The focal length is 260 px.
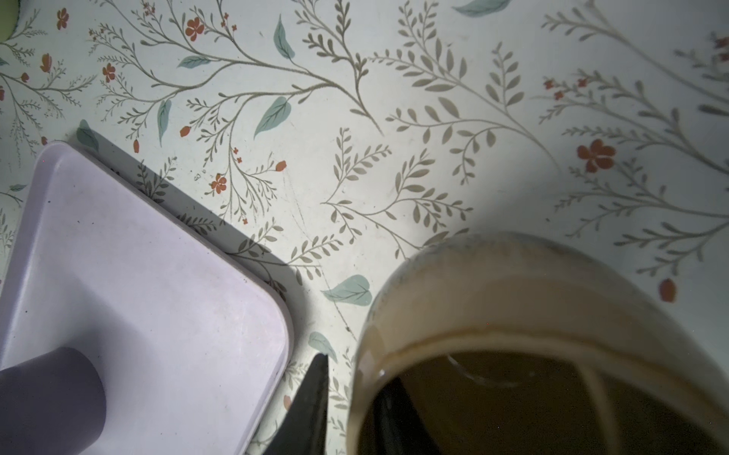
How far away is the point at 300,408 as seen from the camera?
0.067 meters

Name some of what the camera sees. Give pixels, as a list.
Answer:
- beige mug (512,300)

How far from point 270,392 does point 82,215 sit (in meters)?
0.215

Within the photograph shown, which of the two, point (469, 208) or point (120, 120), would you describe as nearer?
point (469, 208)

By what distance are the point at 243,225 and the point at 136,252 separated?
0.332 feet

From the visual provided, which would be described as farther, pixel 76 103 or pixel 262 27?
pixel 76 103

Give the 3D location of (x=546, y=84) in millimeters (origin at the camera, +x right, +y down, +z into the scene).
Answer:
(97, -64, 127)

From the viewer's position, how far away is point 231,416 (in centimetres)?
18.3

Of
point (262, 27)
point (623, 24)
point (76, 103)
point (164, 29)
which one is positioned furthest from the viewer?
point (76, 103)

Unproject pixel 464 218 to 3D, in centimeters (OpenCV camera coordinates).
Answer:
(6.2, -0.2, 14.0)

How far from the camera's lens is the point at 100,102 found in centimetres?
21.3

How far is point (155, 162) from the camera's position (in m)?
0.199

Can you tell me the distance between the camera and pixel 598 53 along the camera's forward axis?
0.121 meters

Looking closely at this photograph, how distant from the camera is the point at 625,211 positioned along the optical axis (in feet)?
0.394

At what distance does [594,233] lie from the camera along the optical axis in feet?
0.406

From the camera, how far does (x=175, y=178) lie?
19.3 cm

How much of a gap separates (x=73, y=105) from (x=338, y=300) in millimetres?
279

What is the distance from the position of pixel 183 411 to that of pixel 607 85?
0.327 metres
